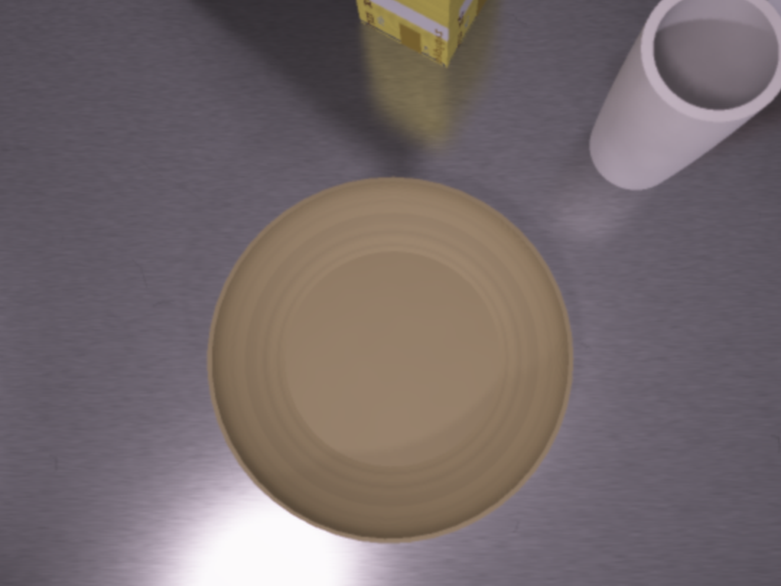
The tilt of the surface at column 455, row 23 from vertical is 0 deg.
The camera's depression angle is 79 deg.
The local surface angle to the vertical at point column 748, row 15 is 0 deg.
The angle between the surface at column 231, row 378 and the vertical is 53 deg.
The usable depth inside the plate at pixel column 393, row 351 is 20 millimeters.
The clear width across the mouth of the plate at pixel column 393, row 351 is 171 millimeters.
